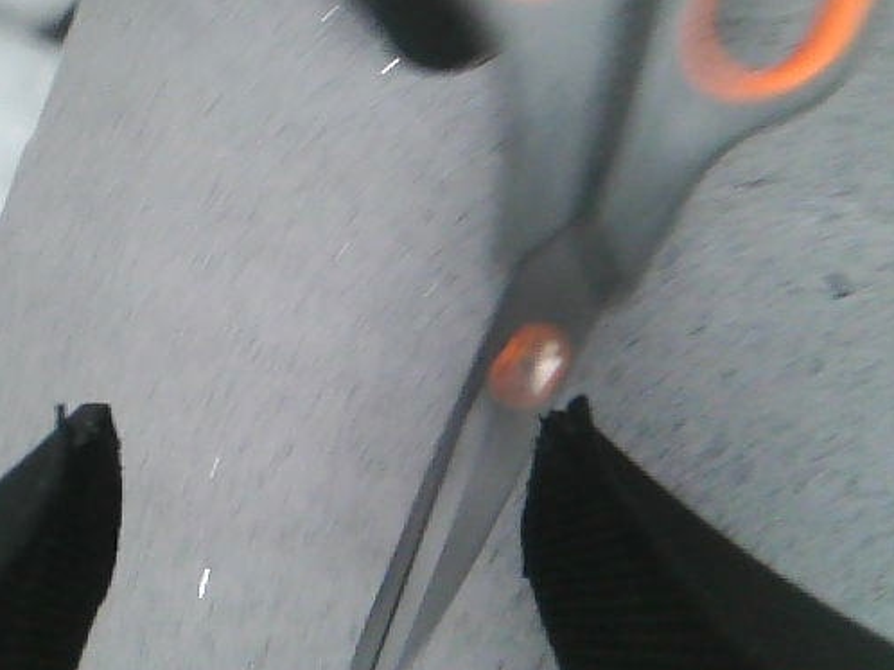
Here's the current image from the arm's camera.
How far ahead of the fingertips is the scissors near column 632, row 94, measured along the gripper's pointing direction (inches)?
3.8 inches.
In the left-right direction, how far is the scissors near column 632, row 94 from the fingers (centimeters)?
Roughly 7.0 centimeters right.
